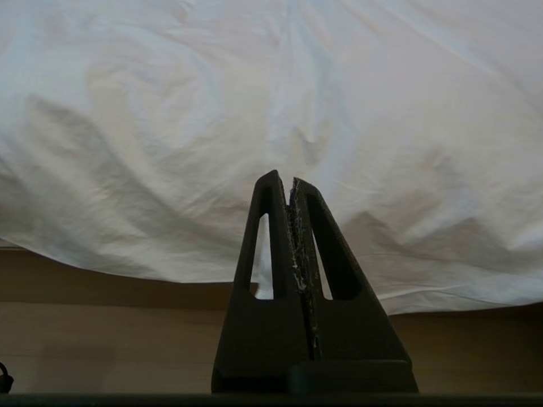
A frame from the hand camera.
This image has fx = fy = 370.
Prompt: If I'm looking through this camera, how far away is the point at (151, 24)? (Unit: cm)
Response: 57 cm

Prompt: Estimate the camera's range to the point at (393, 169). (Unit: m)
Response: 0.37 m

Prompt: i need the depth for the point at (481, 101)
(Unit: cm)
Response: 38 cm

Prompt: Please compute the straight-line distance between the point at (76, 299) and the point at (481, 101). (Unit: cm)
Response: 89 cm

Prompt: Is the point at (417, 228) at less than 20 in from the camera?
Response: yes

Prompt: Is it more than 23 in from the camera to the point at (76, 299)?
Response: yes

